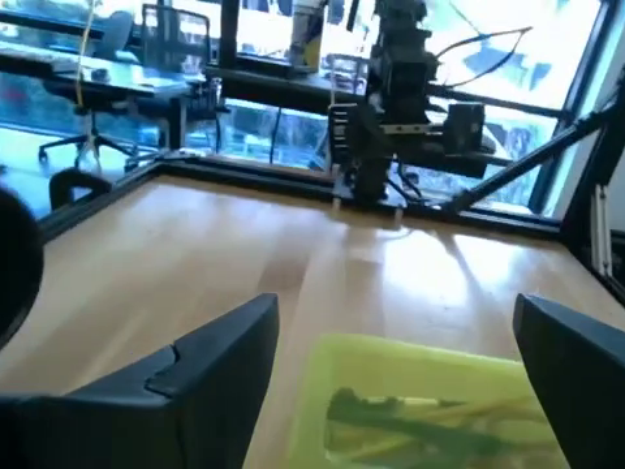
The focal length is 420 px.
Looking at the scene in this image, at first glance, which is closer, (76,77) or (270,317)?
(270,317)

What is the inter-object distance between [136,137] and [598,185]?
3125mm

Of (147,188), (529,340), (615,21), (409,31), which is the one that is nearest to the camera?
(529,340)

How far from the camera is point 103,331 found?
1.252ft

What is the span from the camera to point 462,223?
0.727 meters

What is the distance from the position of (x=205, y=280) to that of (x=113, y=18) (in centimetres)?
317.2

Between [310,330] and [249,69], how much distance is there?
858 millimetres

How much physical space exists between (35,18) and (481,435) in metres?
3.948

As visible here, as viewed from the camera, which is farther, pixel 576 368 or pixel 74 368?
pixel 74 368

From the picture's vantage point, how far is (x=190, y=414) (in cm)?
6.6

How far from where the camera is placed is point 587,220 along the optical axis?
0.676 meters

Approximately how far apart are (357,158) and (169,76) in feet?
7.149

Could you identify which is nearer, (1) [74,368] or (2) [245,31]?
(1) [74,368]

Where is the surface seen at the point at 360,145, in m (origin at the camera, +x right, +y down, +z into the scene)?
(0.055, -0.103, 0.483)

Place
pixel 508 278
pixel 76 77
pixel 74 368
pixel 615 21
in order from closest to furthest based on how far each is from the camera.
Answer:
pixel 74 368 < pixel 508 278 < pixel 76 77 < pixel 615 21

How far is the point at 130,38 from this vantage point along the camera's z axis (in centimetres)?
293.4

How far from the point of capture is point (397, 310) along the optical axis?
0.470 m

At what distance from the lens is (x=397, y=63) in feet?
1.535

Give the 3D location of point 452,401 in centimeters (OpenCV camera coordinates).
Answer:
(10.9, 13.0, 31.8)

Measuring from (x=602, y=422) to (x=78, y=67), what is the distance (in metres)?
2.339

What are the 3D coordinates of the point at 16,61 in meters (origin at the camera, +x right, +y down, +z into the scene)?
(-1.283, -0.750, 1.927)

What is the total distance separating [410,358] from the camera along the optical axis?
1.028 ft

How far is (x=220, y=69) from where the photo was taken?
1.056m
